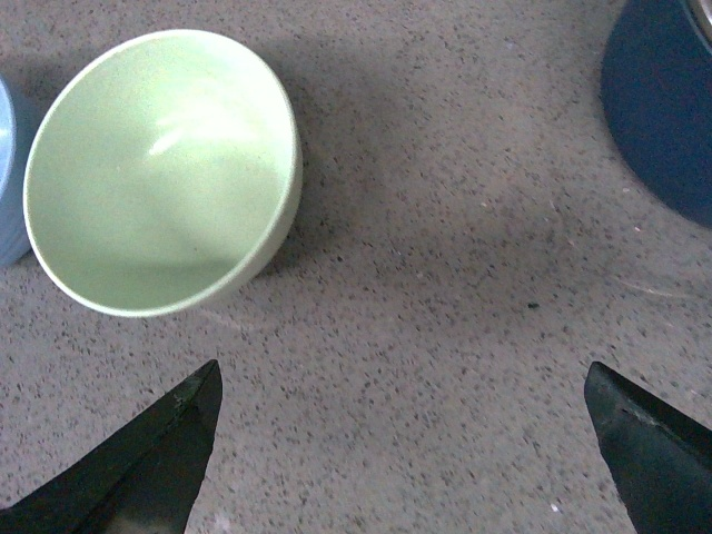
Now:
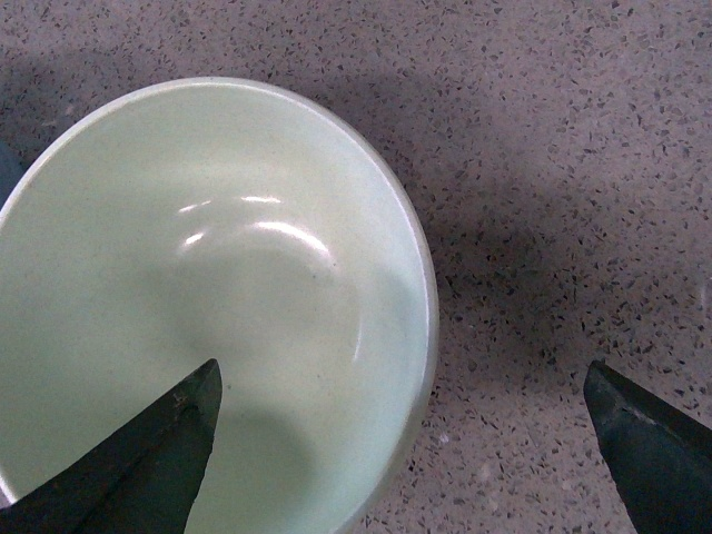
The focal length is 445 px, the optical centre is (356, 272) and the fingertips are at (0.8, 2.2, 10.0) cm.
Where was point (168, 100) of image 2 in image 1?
[140, 49]
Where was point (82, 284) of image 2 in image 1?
[90, 184]
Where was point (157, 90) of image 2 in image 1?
[132, 43]
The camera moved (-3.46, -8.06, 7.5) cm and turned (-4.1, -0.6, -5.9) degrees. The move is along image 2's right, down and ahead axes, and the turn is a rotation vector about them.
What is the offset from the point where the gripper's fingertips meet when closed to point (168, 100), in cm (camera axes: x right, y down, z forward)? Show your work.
Match in image 1: (140, 49)
Lens distortion: small
With the camera's turn undone = (140, 49) rotated by (4.1, 0.6, 5.9) degrees = (163, -13)
Disparity in y = -13 - 100 = -113 px
Pixels from centre = -13 - 272 = -285 px
Depth = (focal length * move down - pixels from centre * move ahead) / disparity = (445 * (-8.06) - (-285) * 7.5) / (-113) = (-3586.7 - (-2137.5)) / (-113) = -1449.2 / (-113) = 12.8 cm
Right of the camera = (x - centre x) * depth / focal length = (168 - 356) * 12.8 / 445 = -5.4 cm
Down from the camera = (y - centre y) * depth / focal length = (100 - 272) * 12.8 / 445 = -4.9 cm
From the fingertips = (right, down, depth) - fingertips = (-5.4, -4.9, 12.8) - (0.8, 2.2, 10.0) = (-6.2, -7.1, 2.8) cm
Between the fingers? no
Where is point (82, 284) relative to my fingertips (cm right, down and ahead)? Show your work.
Match in image 1: (90, 184)
Lens distortion: small
With the camera's turn undone = (90, 184) rotated by (4.1, 0.6, 5.9) degrees = (103, 124)
Disparity in y = 124 - 284 = -160 px
Pixels from centre = 124 - 272 = -148 px
Depth = (focal length * move down - pixels from centre * move ahead) / disparity = (445 * (-8.06) - (-148) * 7.5) / (-160) = (-3586.7 - (-1110)) / (-160) = -2476.7 / (-160) = 15.5 cm
Right of the camera = (x - centre x) * depth / focal length = (82 - 356) * 15.5 / 445 = -9.5 cm
Down from the camera = (y - centre y) * depth / focal length = (284 - 272) * 15.5 / 445 = 0.4 cm
From the fingertips = (right, down, depth) - fingertips = (-9.5, 0.4, 15.5) - (0.8, 2.2, 10.0) = (-10.3, -1.8, 5.5) cm
Between the fingers? no
